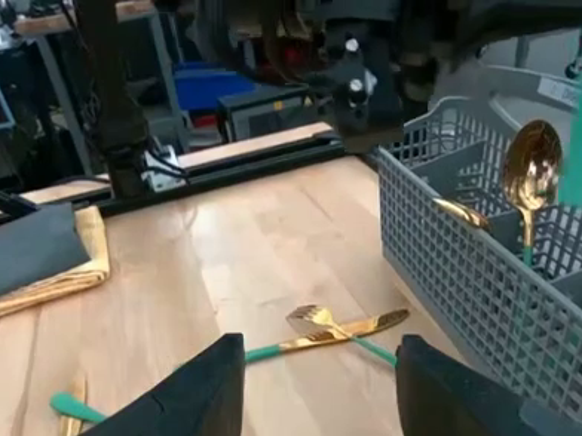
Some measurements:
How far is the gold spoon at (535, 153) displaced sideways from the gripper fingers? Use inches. Right 7.1 inches
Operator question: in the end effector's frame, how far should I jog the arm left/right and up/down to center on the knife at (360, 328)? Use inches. Right 2.6 inches / down 6.0 inches
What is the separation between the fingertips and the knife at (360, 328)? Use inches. Approx. 13.6 inches
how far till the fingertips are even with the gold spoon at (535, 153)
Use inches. Approx. 10.3 inches
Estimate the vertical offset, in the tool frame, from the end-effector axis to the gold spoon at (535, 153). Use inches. Up 0.5 inches
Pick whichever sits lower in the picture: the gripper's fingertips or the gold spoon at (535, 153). The gripper's fingertips
